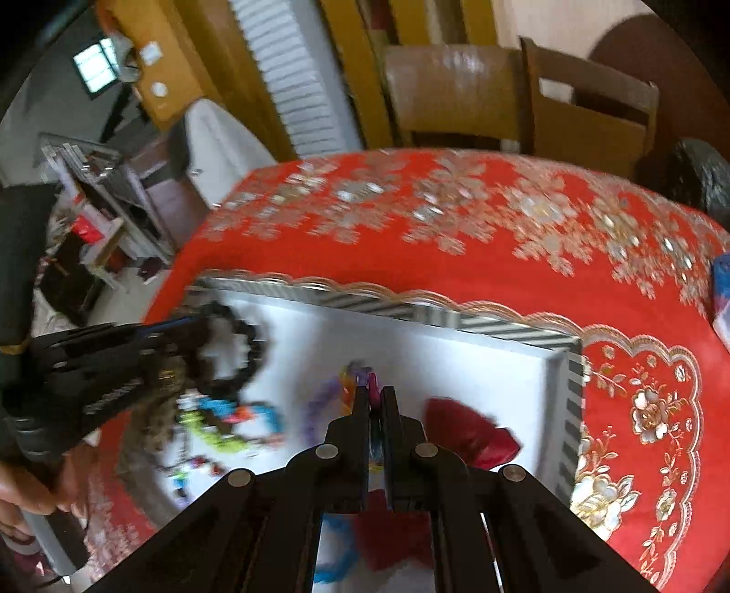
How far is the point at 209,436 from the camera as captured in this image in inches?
7.00

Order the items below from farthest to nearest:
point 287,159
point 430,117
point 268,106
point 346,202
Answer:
point 287,159 → point 268,106 → point 430,117 → point 346,202

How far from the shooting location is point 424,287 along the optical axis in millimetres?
221

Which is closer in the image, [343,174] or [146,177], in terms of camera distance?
[343,174]

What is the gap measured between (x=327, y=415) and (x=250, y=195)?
0.359 metres

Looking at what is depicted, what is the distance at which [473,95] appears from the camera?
0.491m

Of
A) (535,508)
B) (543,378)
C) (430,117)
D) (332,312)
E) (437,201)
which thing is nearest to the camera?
(535,508)

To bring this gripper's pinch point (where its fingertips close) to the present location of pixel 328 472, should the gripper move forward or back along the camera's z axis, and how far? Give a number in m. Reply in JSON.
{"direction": "back", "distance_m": 0.055}

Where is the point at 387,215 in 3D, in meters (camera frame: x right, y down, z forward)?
(0.020, -0.111, 0.274)

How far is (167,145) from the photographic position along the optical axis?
1.647ft

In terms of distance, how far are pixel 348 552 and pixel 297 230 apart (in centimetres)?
30.3

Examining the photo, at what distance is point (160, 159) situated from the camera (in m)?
0.549

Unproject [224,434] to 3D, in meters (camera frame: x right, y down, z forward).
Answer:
(-0.110, 0.085, 0.185)

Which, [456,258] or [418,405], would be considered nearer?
[418,405]

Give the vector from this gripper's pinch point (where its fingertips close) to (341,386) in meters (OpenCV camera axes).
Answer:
(-0.020, 0.007, 0.063)

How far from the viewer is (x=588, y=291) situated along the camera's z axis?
7.23 inches

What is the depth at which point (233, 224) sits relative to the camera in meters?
0.344

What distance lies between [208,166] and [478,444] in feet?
2.658

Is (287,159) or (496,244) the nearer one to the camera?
(496,244)

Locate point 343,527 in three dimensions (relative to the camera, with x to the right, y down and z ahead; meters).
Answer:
(-0.016, 0.127, 0.142)

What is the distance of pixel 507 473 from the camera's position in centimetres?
6.4

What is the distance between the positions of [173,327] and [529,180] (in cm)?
37.5

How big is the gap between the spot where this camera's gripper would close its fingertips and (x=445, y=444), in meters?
0.057

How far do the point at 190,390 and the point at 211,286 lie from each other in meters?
0.110

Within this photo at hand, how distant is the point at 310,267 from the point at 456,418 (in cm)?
18.6

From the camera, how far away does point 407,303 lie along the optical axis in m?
0.170

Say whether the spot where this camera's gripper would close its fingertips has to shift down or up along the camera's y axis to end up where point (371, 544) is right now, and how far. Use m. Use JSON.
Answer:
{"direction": "down", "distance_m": 0.081}
